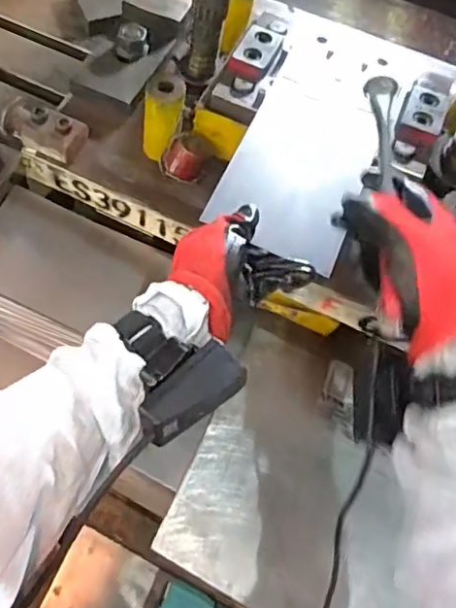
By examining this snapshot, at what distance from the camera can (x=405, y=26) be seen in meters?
1.285

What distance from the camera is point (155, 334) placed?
376mm

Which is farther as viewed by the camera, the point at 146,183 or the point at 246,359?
the point at 246,359

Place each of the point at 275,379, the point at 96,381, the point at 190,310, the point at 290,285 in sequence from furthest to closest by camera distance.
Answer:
the point at 275,379
the point at 290,285
the point at 190,310
the point at 96,381

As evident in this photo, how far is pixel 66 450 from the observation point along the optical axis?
12.91 inches

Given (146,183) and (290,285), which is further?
(146,183)

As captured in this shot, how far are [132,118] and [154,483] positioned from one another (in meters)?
0.397

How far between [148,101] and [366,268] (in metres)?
0.276

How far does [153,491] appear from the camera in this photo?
1.992 ft

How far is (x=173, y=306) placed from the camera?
38.5 centimetres

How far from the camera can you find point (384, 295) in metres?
0.406

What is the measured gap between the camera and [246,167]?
50.6 centimetres

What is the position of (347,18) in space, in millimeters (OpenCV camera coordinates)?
(287, -689, 1286)

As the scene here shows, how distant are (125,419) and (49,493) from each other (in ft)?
0.192

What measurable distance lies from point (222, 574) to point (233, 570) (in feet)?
0.036

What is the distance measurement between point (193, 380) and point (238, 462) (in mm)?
293

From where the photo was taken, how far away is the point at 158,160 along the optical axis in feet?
1.924

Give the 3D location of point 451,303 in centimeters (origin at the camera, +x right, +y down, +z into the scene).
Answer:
(14.3, -0.4, 38.3)

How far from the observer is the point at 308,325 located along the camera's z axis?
665 mm

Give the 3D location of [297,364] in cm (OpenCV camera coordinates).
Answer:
(7.7, 6.4, 67.5)

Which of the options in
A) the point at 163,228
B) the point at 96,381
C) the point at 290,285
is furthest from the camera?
the point at 163,228

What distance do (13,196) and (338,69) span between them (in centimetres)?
38.4
